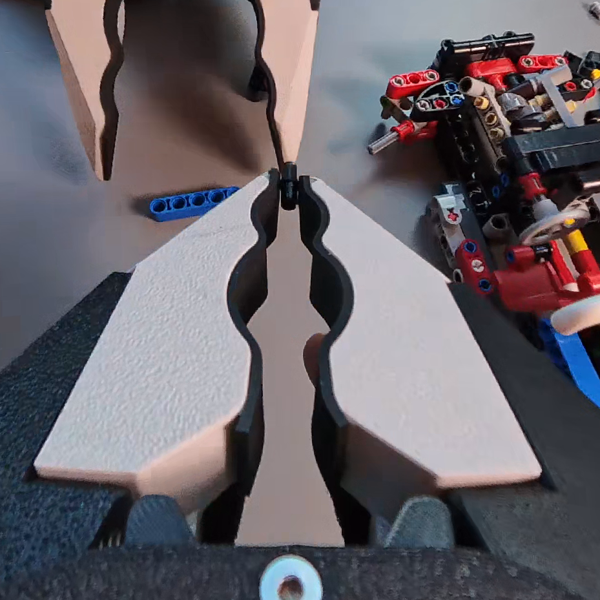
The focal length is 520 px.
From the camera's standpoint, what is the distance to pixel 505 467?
0.225 feet

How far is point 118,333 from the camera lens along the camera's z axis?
0.085 meters

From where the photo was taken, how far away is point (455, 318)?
89 millimetres

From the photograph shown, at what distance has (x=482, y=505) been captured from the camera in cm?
6.5

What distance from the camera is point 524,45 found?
0.733 feet

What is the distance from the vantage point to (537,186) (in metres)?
0.178

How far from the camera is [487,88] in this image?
0.691ft

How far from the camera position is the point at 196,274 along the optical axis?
9.6cm
